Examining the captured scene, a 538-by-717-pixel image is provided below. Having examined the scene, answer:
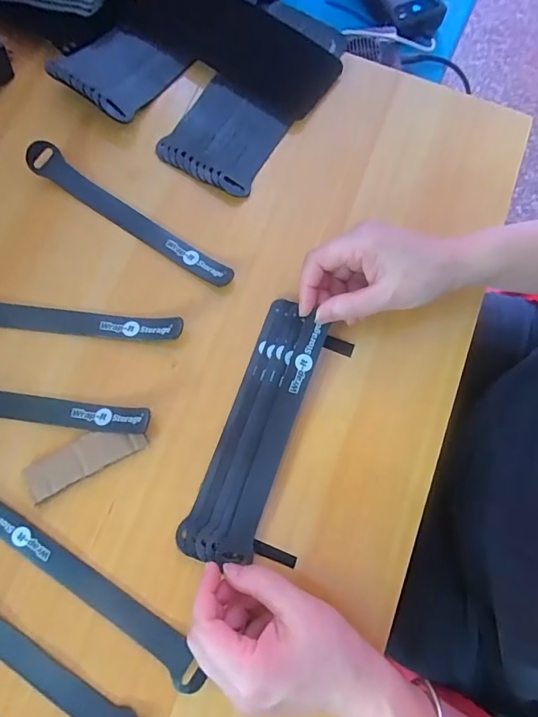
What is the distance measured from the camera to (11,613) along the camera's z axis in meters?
0.299

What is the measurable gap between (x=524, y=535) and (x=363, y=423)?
126 mm

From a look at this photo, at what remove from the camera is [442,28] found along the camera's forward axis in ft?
1.903

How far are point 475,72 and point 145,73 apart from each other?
1.211 meters

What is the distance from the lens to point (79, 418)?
0.326 m

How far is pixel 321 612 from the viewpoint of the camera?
27.1 centimetres

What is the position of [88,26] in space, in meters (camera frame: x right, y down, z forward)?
(-0.173, -0.318, 0.420)

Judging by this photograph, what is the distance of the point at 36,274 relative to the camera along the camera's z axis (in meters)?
0.362

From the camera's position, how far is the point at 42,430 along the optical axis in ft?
1.074

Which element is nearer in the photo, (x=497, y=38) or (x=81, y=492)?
(x=81, y=492)

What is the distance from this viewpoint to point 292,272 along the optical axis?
0.364 m

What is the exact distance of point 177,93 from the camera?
1.343 feet

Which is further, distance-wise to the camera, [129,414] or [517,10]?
[517,10]

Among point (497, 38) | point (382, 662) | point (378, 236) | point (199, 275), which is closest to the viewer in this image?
point (382, 662)

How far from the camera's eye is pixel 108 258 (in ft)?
1.207

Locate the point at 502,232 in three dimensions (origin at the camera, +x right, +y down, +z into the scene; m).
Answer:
(0.173, -0.094, 0.324)

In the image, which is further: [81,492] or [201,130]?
[201,130]

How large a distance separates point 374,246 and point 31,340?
27.3 centimetres

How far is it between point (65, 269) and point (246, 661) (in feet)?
1.034

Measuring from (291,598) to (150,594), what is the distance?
0.102m

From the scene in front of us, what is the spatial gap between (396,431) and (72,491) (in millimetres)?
240

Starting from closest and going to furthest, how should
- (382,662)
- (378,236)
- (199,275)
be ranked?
(382,662) → (378,236) → (199,275)

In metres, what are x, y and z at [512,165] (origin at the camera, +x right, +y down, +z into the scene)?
(0.231, -0.183, 0.416)
